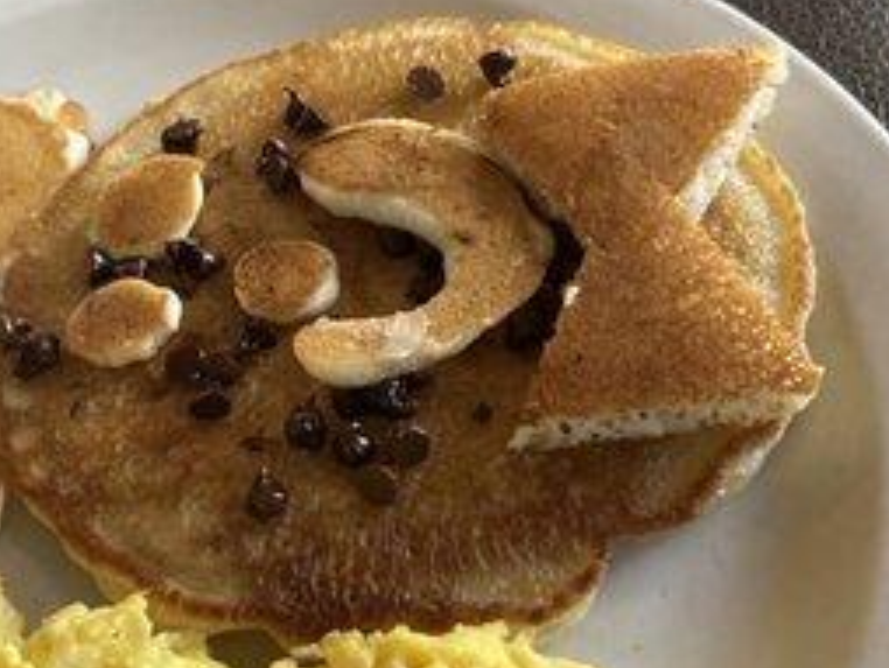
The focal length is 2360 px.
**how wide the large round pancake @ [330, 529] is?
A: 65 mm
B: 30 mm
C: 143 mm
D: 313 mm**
C: 143 mm

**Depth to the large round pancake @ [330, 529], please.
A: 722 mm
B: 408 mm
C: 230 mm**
B: 408 mm

